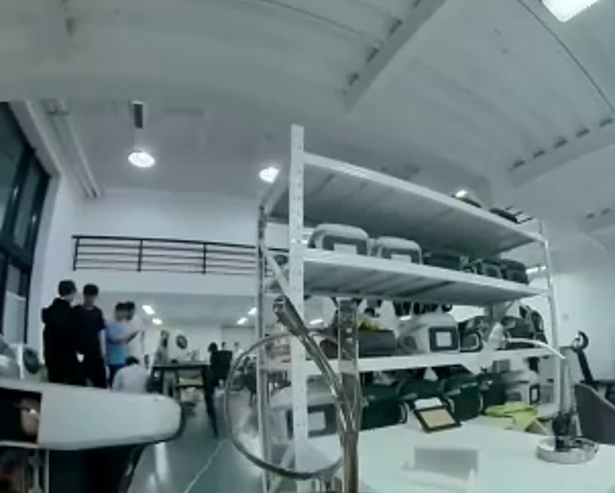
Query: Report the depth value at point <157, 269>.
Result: 639.1cm
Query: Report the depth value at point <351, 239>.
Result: 147.4cm
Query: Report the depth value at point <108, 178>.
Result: 614.2cm
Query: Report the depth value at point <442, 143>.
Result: 258.2cm
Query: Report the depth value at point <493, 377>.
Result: 157.7cm
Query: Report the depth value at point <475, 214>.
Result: 166.2cm
